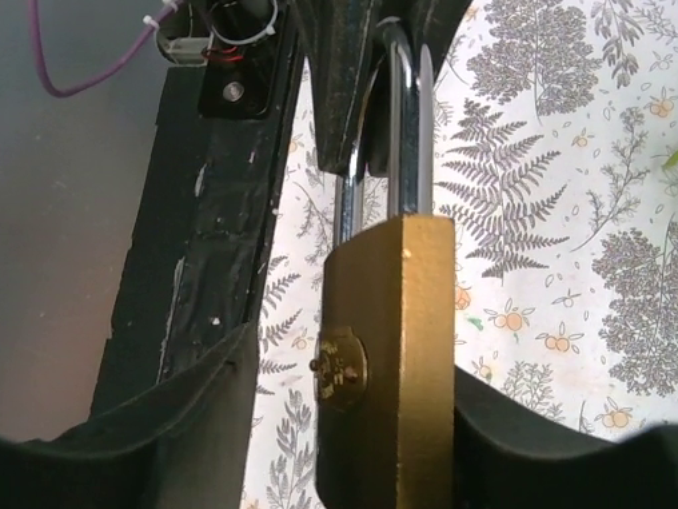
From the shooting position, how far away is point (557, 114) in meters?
0.431

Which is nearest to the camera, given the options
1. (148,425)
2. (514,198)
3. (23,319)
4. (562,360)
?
(148,425)

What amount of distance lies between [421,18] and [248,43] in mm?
426

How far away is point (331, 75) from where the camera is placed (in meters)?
0.117

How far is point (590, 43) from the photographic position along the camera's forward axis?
446 millimetres

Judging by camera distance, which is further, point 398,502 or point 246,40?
point 246,40

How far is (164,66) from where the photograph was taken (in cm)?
52.0

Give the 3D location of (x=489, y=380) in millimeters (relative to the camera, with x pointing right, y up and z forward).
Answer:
(109, -91, 379)

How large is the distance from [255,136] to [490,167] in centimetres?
20.8

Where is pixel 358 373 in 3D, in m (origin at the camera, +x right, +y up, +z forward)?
(0.003, -0.021, 0.091)

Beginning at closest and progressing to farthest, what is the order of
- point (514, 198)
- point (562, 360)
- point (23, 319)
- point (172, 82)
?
1. point (562, 360)
2. point (514, 198)
3. point (23, 319)
4. point (172, 82)

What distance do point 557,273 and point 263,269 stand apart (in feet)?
0.757

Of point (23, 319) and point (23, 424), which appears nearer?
point (23, 424)

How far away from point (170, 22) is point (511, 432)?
565 millimetres

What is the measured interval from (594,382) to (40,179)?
51.8 cm

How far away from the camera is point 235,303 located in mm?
433

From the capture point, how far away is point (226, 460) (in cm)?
10.3

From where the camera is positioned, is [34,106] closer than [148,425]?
No

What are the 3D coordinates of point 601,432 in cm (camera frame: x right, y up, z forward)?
(17.9, -12.1, 35.6)

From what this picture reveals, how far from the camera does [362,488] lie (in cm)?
8.7

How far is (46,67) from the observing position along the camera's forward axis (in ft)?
1.804

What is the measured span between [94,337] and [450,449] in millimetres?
430

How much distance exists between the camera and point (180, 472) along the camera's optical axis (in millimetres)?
73
